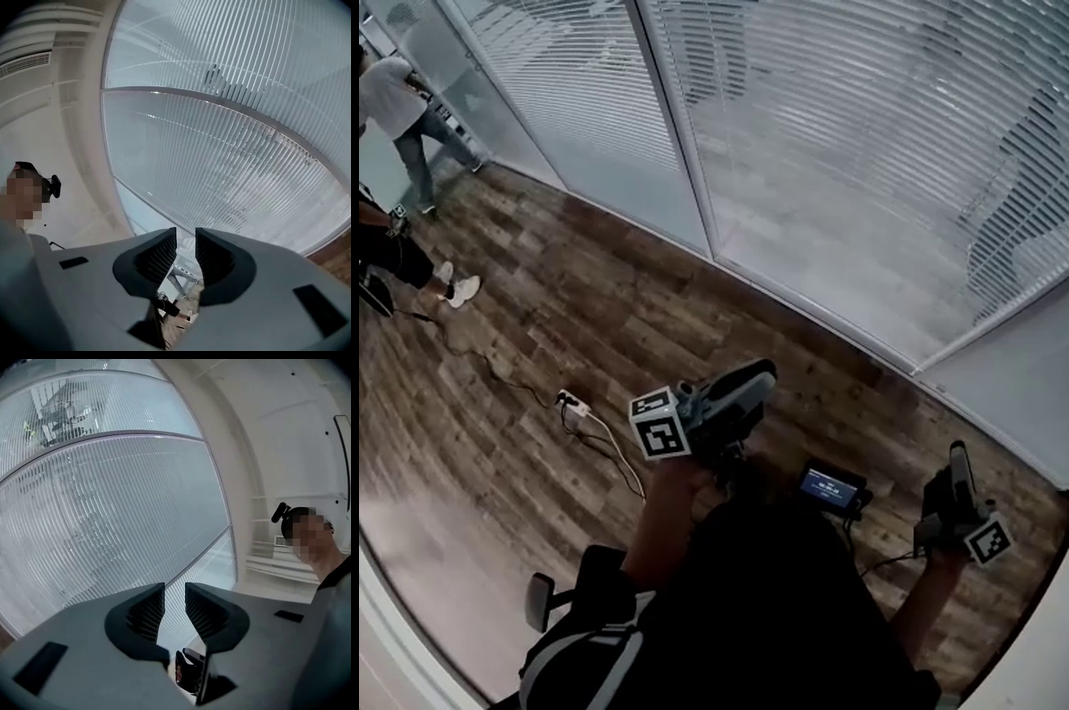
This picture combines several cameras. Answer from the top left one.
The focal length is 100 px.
Input: Tell me which of pixel (251, 101) and the blinds at (238, 158) is more distant from the lens.
Output: The blinds at (238, 158) is farther.
Input: please estimate depth for pixel (258, 176)
Output: The camera is 39.8 centimeters from pixel (258, 176).
Input: Work out how far pixel (249, 119) is from the camera's viewpoint.
Output: Maybe 32.2 centimeters.
